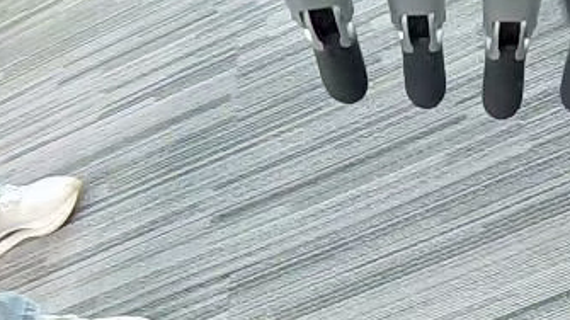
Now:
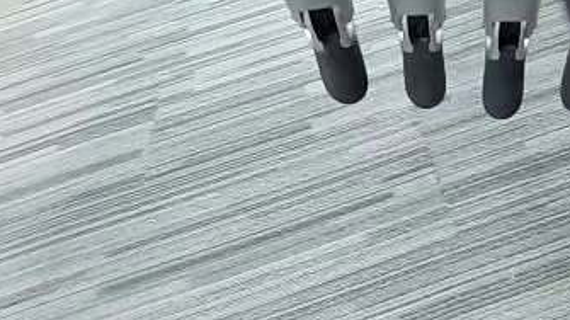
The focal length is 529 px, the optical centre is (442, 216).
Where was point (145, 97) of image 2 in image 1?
[225, 47]
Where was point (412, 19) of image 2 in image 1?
on the gripper
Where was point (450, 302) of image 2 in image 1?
[530, 210]
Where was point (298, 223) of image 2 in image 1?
[380, 150]
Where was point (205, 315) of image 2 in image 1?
[307, 234]
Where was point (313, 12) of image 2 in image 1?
on the gripper
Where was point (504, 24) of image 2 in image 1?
on the gripper
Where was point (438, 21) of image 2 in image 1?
on the gripper
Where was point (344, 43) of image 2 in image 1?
on the gripper
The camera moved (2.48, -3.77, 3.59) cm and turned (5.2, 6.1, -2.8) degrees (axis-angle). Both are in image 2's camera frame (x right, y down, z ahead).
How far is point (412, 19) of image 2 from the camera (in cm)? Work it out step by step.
Same point in image 1: it moves with the camera, so can't triangulate
Depth ≈ 15.9 cm
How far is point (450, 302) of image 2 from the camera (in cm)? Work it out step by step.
Same point in image 1: (530, 210)
Lens distortion: small
With the camera's turn undone = (530, 210) rotated by (-5.2, -6.1, 2.8) degrees = (472, 261)
Shift in y = 261 - 302 = -41 px
Pixels from centre = 261 - 216 = 45 px
Depth = (focal length * move down - pixels from centre * move ahead) / shift = (529 * (-3.77) - 45 * 3.59) / (-41) = (-1994.33 - 161.55) / (-41) = -2155.88 / (-41) = 52.6 cm
